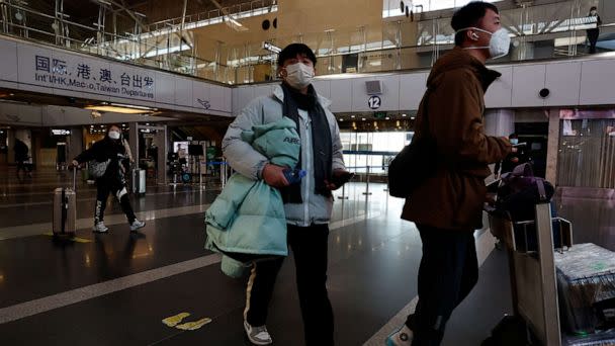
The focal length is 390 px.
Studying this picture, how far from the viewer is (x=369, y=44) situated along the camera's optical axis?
46.9 ft

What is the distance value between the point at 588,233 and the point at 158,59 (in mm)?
13599

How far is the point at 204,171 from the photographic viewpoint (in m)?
15.6

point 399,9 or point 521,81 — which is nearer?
point 521,81

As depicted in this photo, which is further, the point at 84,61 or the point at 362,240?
the point at 84,61

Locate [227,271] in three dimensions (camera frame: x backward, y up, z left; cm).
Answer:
(-207, -53, 43)

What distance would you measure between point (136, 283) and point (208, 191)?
8886 mm

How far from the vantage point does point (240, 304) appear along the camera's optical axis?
10.0 feet

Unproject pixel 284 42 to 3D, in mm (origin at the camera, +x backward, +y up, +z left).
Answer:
(-16406, 5537, 970)

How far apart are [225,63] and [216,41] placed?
37.9 inches

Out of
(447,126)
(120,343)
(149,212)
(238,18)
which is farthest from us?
(238,18)

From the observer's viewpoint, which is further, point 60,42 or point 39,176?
point 39,176

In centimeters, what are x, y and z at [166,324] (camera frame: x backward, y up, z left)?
(-268, -105, 98)

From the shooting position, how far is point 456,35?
6.10 ft

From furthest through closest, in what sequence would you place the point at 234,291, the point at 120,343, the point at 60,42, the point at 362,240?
the point at 60,42, the point at 362,240, the point at 234,291, the point at 120,343

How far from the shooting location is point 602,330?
197 cm

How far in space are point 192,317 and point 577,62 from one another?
12.9m

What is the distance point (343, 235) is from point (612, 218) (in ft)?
20.4

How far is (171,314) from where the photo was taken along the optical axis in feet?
9.35

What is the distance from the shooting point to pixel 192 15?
2359cm

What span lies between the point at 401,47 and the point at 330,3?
5.50 meters

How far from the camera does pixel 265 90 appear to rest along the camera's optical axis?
16.1 m

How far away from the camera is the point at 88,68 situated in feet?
37.1
